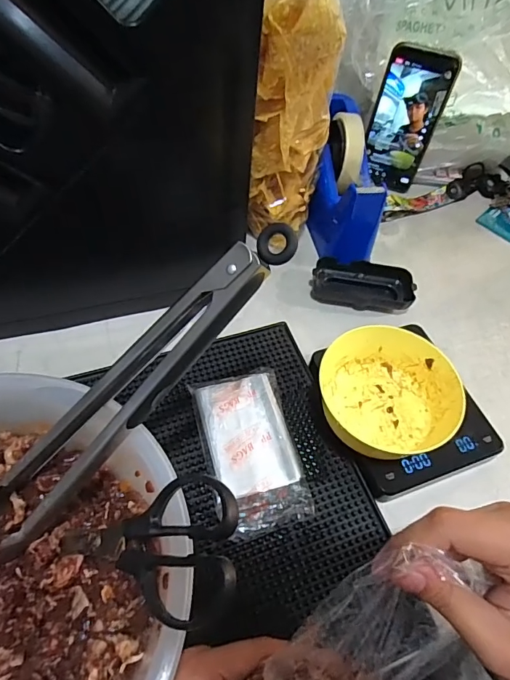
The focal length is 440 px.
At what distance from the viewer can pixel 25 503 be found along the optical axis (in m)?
0.304

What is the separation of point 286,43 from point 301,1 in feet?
0.089

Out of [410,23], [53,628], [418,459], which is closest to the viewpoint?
[53,628]

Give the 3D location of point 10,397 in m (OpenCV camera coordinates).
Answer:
(-0.165, 0.039, 0.295)

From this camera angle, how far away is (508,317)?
497 mm

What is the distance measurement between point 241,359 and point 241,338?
0.084ft

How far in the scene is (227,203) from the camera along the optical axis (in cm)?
35.8

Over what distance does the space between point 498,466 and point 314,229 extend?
1.059 ft

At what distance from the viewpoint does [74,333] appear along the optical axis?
45.1 cm

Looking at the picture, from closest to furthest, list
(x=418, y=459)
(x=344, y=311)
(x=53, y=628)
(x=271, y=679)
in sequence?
(x=271, y=679) < (x=53, y=628) < (x=418, y=459) < (x=344, y=311)

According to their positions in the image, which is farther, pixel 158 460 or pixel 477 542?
pixel 158 460

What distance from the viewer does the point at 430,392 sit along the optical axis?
394 mm

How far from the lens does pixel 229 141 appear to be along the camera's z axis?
325mm

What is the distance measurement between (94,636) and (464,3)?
0.712 metres

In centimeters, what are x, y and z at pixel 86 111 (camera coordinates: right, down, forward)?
(-11.4, -15.4, 29.4)

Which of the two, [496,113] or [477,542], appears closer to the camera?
[477,542]

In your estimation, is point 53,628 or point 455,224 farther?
point 455,224

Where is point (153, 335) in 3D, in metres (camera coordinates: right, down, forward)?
(-0.058, -0.003, 0.249)

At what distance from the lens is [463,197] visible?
1.966 feet

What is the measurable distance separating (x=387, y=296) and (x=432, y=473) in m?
0.206

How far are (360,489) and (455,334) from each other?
21.6 centimetres

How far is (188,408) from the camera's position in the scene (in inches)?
15.90

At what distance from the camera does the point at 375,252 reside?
0.544 metres
